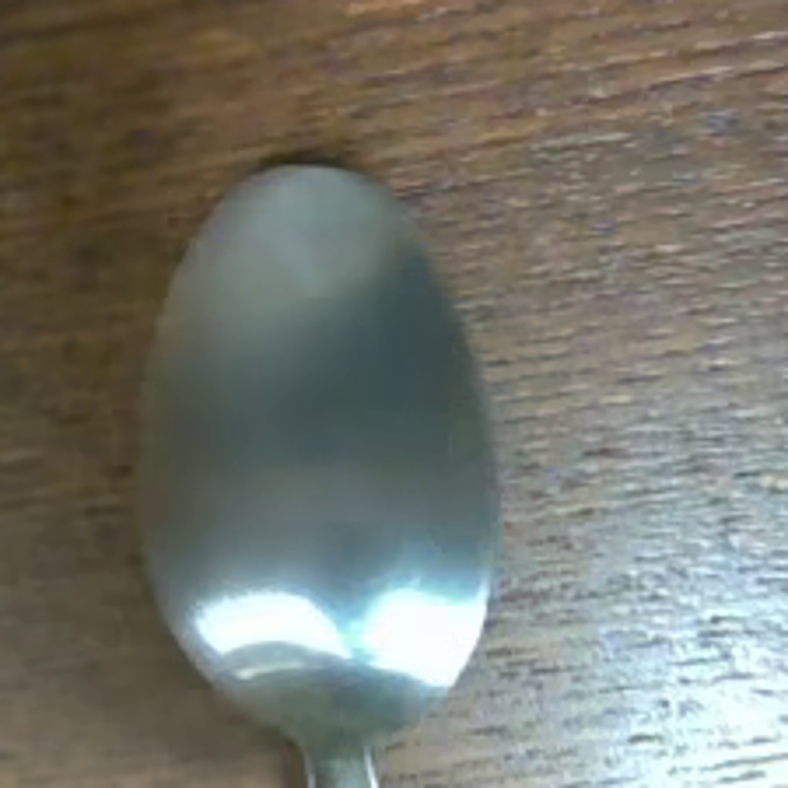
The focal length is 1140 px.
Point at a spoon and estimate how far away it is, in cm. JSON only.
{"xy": [316, 429], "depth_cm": 8.7}
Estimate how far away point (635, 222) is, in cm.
8.7
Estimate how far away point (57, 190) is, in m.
0.09
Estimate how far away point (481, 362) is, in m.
0.09
